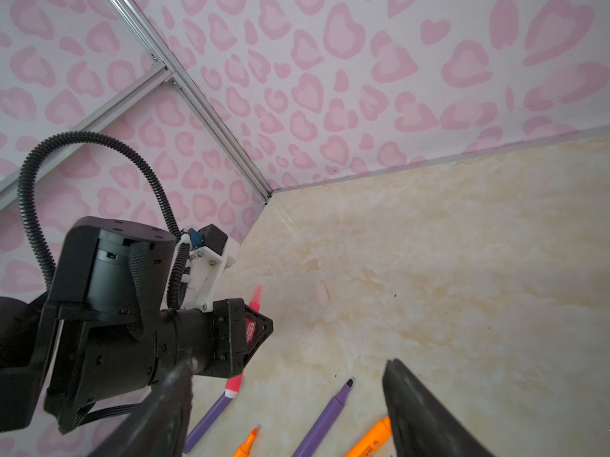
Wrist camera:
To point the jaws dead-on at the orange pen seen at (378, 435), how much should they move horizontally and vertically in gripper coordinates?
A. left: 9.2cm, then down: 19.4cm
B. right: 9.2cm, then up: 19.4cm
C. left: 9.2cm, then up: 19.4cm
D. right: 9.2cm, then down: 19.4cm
D
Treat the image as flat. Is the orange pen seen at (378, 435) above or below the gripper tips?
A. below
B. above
A
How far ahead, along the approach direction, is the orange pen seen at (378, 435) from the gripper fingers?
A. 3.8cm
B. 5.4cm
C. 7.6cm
C
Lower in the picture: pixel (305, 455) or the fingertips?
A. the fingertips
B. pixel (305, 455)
B
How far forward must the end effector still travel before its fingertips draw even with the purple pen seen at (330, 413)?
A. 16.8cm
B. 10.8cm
B
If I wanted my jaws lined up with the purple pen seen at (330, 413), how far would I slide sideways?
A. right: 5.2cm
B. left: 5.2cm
A
